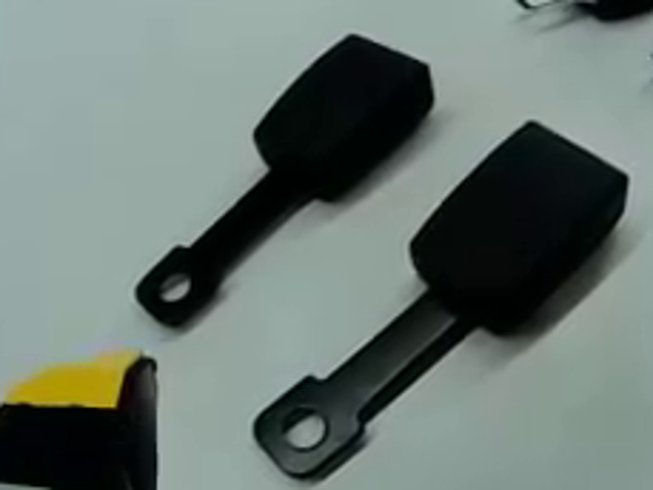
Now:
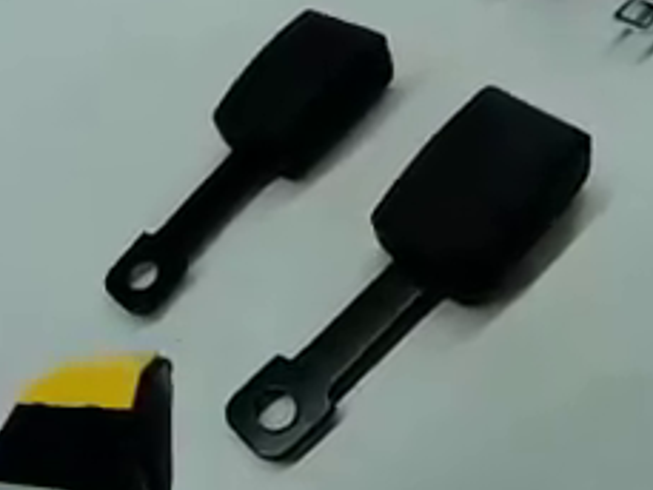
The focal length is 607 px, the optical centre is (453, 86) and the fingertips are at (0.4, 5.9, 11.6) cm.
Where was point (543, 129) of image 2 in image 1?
[582, 167]
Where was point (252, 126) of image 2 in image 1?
[291, 147]
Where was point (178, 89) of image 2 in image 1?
[213, 100]
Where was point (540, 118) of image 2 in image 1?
[579, 155]
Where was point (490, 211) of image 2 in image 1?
[526, 245]
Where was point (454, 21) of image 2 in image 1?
[493, 53]
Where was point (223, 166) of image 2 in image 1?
[260, 184]
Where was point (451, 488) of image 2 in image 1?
out of view
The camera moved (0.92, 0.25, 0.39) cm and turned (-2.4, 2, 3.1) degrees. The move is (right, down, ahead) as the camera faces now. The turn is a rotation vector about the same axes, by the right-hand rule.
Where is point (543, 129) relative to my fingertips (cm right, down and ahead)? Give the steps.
Match in image 1: (582, 167)
Lens distortion: too large to triangulate
Depth ≈ 23.3 cm
Right of the camera = (x − centre x) × depth / focal length = (543 − 453) × 23.3 / 607 = 3.5 cm
Down from the camera = (y − centre y) × depth / focal length = (129 − 86) × 23.3 / 607 = 1.7 cm
From the fingertips = (right, down, depth) − fingertips = (3.5, 1.7, 23.3) − (0.4, 5.9, 11.6) = (3.1, -4.2, 11.7) cm
Is that point where the fingertips would close? no
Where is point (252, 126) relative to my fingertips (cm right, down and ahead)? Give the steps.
Match in image 1: (291, 147)
Lens distortion: too large to triangulate
Depth ≈ 24.9 cm
Right of the camera ≈ -8.6 cm
Down from the camera ≈ 1.7 cm
From the fingertips = (right, down, depth) − fingertips = (-8.6, 1.7, 24.9) − (0.4, 5.9, 11.6) = (-9.0, -4.2, 13.3) cm
Is that point where the fingertips would close? no
